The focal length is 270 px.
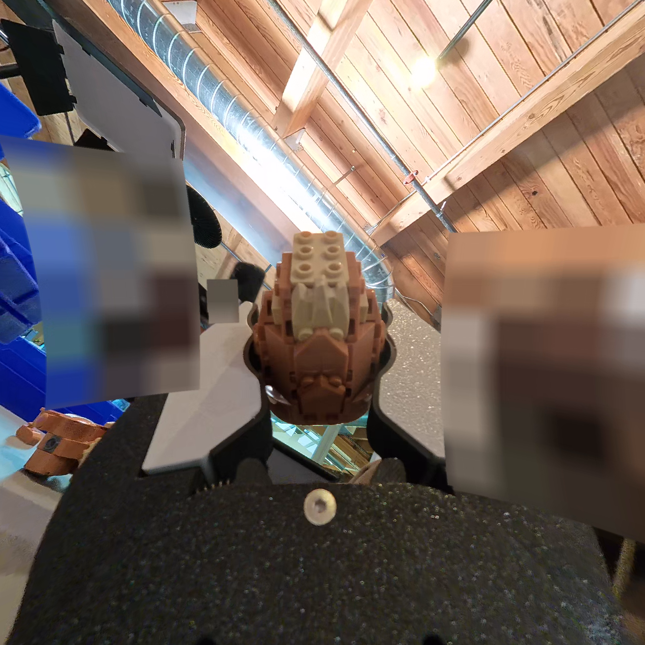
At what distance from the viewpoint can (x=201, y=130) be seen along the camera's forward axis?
2377 millimetres

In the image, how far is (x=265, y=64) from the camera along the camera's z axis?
231.2 centimetres

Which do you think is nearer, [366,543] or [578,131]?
[366,543]

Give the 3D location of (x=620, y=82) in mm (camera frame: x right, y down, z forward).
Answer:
(1626, -1310, 1474)

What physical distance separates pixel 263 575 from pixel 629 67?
255.2cm

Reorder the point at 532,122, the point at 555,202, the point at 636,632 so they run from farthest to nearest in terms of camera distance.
the point at 555,202 → the point at 532,122 → the point at 636,632

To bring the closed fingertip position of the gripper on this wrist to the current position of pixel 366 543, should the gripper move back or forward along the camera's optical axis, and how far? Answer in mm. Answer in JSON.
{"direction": "back", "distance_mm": 99}

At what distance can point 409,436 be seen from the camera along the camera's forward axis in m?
0.07

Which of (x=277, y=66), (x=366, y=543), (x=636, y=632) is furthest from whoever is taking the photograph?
(x=277, y=66)

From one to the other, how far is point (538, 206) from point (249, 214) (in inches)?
90.57

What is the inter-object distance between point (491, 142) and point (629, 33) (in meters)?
0.58

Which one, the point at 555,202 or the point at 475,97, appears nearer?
the point at 475,97

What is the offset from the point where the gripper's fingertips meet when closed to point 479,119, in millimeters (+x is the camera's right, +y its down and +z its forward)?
(1087, -1394, 1723)

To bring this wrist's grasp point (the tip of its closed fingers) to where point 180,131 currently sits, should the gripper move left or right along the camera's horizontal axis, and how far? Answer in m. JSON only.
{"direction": "left", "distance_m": 0.295}

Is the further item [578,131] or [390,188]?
[390,188]

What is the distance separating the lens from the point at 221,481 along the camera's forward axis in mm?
67

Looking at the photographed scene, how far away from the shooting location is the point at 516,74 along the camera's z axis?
5.417 feet

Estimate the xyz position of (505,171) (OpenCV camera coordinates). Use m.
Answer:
(1.339, -1.105, 1.985)

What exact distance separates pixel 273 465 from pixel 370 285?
1.73 m

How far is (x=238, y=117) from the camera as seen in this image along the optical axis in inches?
73.76

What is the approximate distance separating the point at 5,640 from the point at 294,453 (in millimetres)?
781

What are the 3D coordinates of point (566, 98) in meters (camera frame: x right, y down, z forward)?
(1.244, -1.140, 1.378)

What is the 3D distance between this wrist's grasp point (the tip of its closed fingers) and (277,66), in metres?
3.04

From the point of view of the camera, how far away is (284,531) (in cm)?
4.7

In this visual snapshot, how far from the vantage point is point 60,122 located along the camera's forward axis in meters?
4.29

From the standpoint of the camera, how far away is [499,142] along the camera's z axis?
161.2 centimetres

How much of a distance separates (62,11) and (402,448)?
3.84 meters
